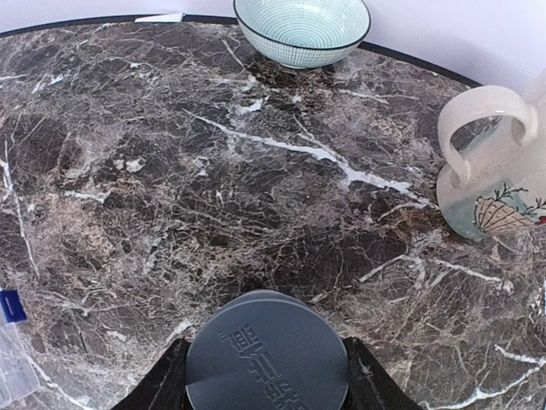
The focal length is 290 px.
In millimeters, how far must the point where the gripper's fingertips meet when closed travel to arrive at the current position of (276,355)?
17

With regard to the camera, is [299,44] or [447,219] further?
[299,44]

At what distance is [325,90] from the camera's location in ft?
0.79

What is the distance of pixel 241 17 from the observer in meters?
0.20

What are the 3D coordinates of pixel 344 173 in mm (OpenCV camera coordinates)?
(62, -25, 221)

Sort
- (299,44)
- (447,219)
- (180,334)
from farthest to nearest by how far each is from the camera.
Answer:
(299,44) → (447,219) → (180,334)

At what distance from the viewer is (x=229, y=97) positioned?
235 millimetres

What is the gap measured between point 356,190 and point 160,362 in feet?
0.60

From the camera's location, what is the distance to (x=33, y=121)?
0.735 ft

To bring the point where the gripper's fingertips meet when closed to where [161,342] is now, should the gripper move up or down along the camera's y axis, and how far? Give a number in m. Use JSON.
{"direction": "down", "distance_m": 0.044}

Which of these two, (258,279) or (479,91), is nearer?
(479,91)

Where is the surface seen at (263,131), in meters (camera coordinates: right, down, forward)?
(-0.001, -0.058, 0.227)

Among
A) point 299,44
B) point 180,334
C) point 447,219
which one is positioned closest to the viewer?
point 180,334

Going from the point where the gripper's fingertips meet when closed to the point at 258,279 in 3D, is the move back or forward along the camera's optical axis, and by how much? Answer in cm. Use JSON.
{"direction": "forward", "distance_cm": 10.3}

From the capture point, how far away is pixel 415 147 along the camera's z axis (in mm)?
231

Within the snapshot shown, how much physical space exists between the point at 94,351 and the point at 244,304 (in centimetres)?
17.1

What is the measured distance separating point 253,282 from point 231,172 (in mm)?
81

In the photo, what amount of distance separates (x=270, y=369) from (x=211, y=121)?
196 millimetres

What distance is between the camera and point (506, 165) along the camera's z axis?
0.425 ft

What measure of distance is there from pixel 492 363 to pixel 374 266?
0.521 feet

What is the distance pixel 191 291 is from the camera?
0.632 feet

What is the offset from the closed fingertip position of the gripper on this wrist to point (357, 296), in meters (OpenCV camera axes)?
(0.066, 0.013, 0.102)

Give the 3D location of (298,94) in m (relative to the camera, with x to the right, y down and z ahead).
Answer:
(0.029, -0.096, 0.239)

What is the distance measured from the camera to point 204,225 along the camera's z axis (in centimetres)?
20.6

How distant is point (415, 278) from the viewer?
0.659 feet

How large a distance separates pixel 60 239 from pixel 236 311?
7.58 inches

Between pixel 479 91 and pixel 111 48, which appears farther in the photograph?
pixel 111 48
